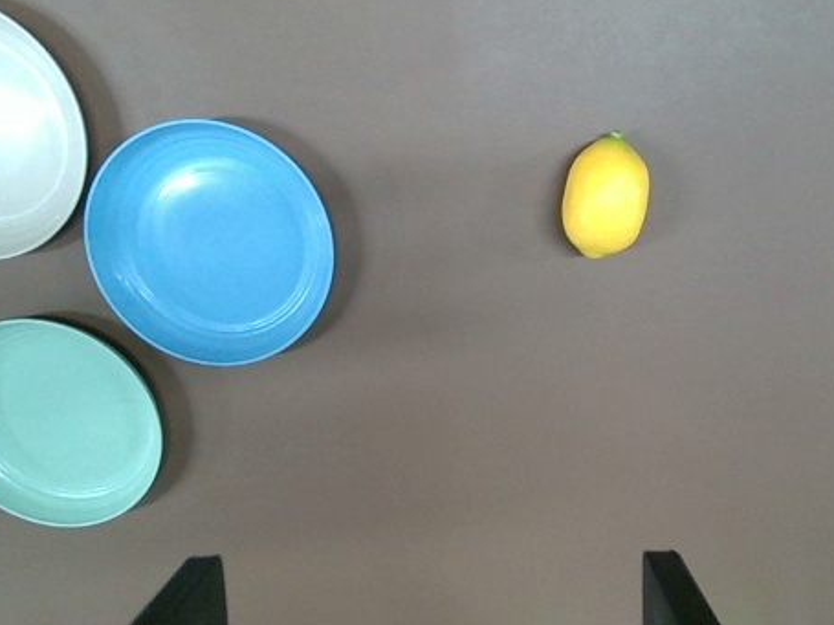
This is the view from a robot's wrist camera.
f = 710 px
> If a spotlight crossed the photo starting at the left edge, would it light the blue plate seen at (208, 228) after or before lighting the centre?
before
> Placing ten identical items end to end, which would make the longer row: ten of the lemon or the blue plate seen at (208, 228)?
the blue plate
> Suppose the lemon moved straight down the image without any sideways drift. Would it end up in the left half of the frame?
no
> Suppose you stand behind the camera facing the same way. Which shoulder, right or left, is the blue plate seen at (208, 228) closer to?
left
